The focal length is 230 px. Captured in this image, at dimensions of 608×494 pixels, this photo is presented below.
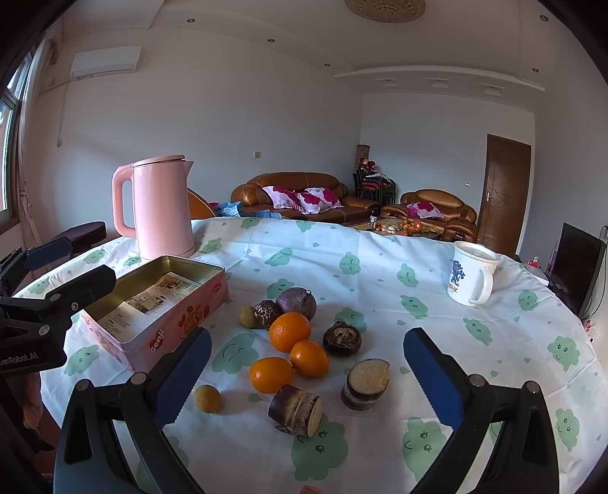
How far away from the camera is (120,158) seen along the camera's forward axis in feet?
5.250

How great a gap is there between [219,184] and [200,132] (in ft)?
2.270

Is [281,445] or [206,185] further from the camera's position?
[206,185]

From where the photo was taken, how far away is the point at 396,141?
385.9cm

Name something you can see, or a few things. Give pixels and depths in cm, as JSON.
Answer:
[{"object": "purple round fruit", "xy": [296, 303], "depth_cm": 27.4}, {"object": "pink kettle", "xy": [160, 207], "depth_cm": 39.7}, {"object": "round table", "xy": [380, 247], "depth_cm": 48.3}, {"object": "open pink tin", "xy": [152, 304], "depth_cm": 30.0}, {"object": "white mug", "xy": [469, 279], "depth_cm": 32.8}]

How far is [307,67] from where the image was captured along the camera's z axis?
282.3cm

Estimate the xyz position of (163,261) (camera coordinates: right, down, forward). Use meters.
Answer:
(-0.259, 0.000, 0.367)

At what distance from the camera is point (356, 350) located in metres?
0.243

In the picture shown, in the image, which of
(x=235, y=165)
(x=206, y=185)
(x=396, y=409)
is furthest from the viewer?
(x=235, y=165)

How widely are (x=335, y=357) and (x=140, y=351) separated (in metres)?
0.211

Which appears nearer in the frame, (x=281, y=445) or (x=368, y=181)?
(x=281, y=445)

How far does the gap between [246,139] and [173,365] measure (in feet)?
10.218

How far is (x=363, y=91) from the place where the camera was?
3779mm

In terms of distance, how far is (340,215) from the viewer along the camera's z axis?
2.896 metres

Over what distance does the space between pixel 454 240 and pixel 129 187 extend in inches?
153.86

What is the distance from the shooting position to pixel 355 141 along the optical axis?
13.920 ft

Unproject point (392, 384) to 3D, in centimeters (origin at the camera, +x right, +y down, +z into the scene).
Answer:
(8.8, 12.6, 20.4)

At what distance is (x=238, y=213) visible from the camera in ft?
4.795
